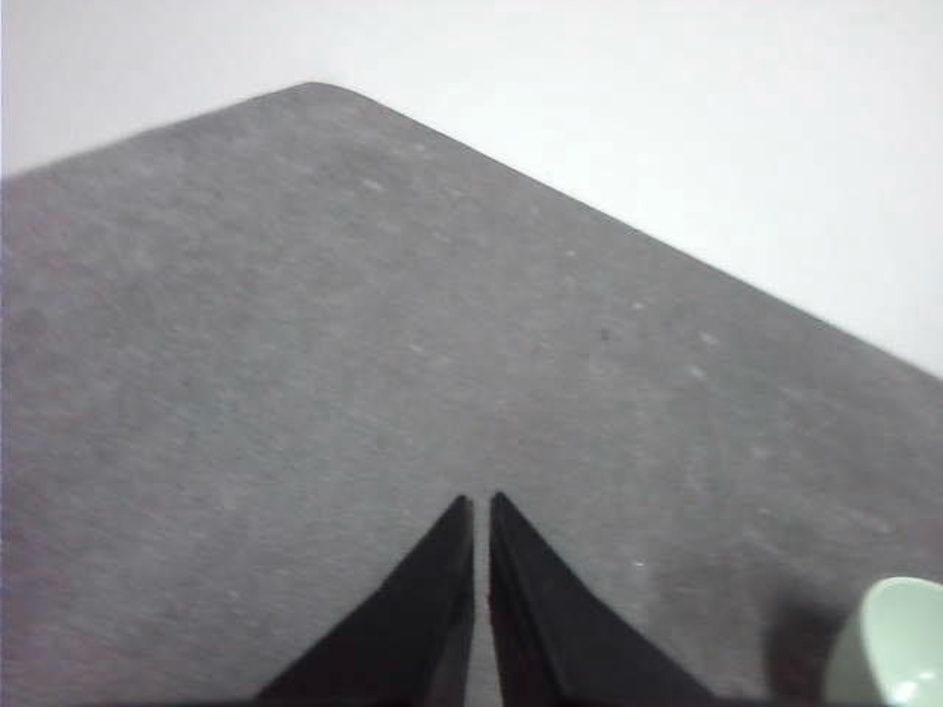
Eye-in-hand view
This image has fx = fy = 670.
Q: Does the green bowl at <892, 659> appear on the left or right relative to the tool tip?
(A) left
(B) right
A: B
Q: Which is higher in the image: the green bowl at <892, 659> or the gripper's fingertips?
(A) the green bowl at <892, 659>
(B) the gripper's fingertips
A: B
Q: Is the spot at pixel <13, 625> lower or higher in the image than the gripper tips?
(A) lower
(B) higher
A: A
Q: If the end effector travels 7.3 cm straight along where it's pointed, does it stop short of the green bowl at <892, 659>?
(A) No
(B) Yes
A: B
